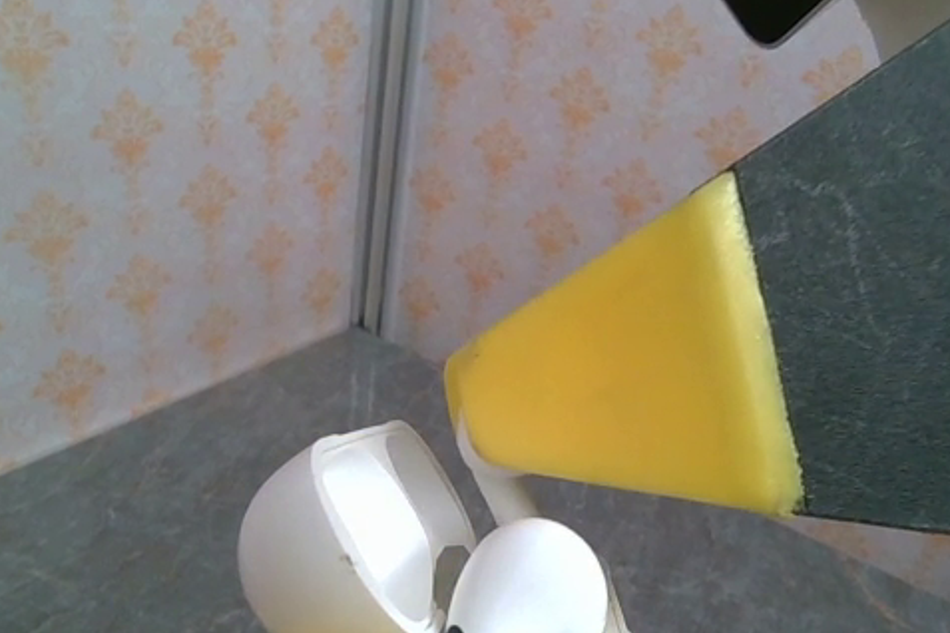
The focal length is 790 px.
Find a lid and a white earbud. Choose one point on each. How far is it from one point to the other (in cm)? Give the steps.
Lid: pixel (349, 528), depth ≈ 6.7 cm
White earbud: pixel (530, 596), depth ≈ 7.1 cm
Offset in the image plane ≈ 1.7 cm
Depth offset = 7.1 - 6.7 = 0.4 cm
Distance = sqrt(offset in the image plane^2 + depth offset^2) = sqrt(1.7^2 + 0.4^2) = 1.7 cm
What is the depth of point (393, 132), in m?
0.778
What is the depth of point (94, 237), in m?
0.583
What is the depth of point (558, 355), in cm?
8.7
